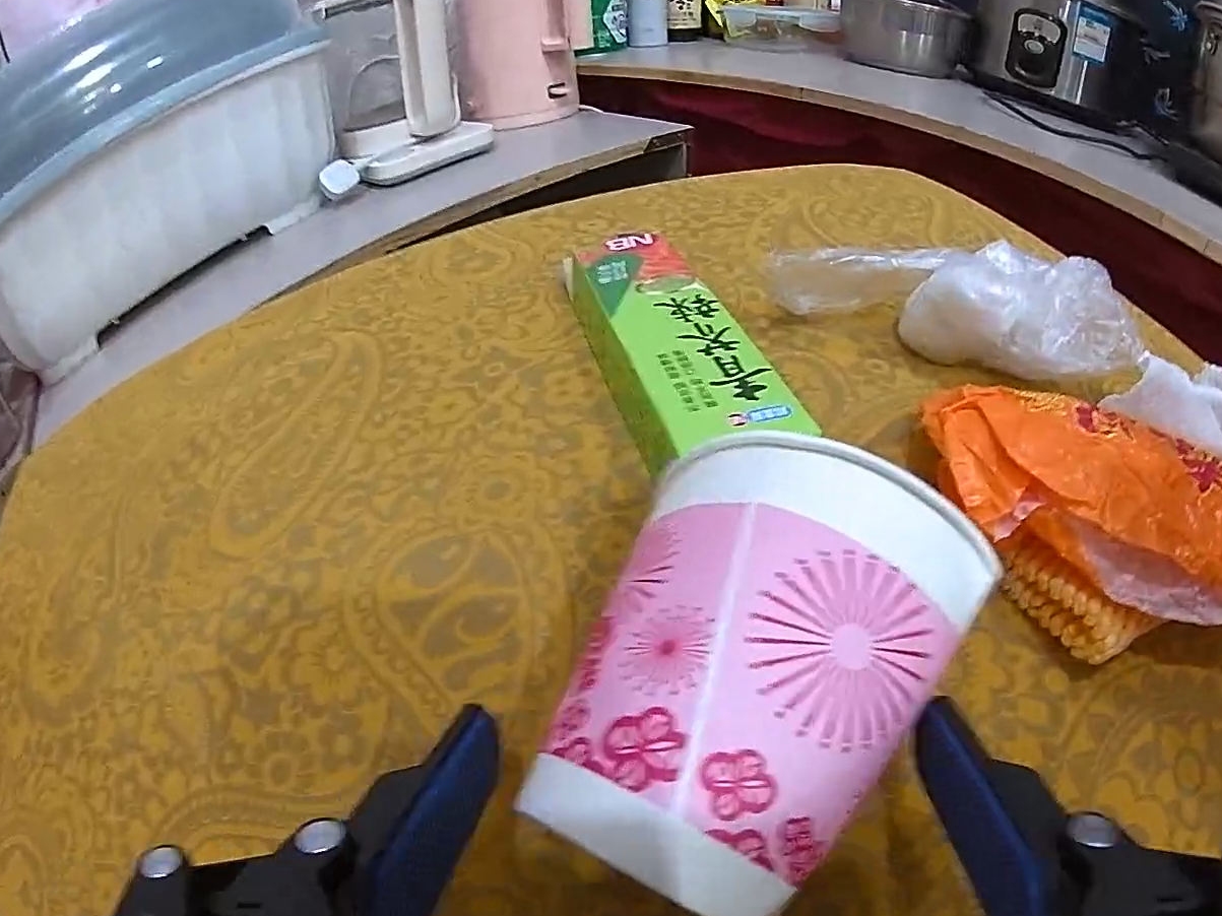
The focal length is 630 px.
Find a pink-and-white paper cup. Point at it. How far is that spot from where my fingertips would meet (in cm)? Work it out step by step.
Where the fingertips would meet: pixel (700, 697), depth ≈ 13.1 cm
Pink-and-white paper cup: pixel (786, 614), depth ≈ 10.1 cm
Forward = object depth - fingertip depth = 10.1 - 13.1 = -3.0 cm
Right of the fingertips ≈ 1.4 cm
Down from the fingertips ≈ -2.2 cm
Straight-line distance = √(forward² + right² + down²) = √((-3.0)² + 1.4² + (-2.2)²) = 4.0 cm
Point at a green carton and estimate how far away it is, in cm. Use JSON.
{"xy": [685, 377], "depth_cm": 17.5}
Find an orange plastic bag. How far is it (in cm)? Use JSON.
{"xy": [1158, 523], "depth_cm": 13.0}
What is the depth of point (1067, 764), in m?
0.132
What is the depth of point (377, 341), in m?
0.251
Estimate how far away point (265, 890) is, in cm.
5.5
